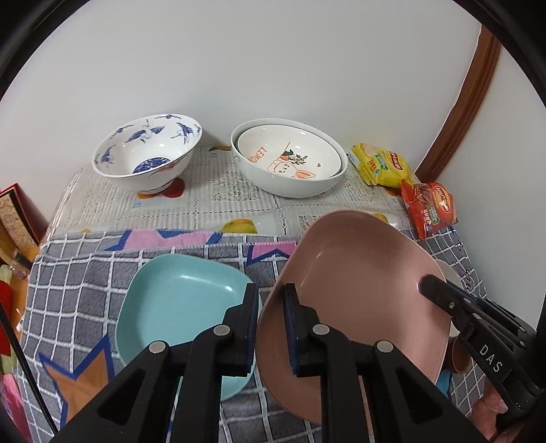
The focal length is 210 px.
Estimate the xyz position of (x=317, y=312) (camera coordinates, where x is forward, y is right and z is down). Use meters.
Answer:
(0.133, 0.033, 0.051)

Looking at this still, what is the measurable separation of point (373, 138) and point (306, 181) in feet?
1.107

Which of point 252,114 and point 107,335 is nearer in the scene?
point 107,335

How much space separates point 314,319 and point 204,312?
15.0 cm

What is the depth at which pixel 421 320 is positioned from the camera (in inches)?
5.05

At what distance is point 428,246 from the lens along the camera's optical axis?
337mm

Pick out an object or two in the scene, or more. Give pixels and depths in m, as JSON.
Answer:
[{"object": "light blue square plate", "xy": [180, 306], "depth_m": 0.201}, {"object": "pink square plate", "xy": [354, 286], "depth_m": 0.146}, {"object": "blue-patterned bowl", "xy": [146, 156], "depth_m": 0.313}]

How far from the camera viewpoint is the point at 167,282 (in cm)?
20.9

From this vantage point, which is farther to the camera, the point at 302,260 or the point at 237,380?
the point at 237,380

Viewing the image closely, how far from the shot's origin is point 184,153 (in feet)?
0.777

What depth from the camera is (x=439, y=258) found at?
322 mm

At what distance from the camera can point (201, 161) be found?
1.173 feet

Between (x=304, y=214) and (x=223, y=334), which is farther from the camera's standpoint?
(x=304, y=214)

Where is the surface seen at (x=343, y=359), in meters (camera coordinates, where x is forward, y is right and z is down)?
(0.061, 0.026, 0.043)

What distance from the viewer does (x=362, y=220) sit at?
0.465ft

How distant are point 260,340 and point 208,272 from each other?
12.6cm

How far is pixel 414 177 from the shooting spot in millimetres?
419

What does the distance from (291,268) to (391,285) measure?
9.3 centimetres
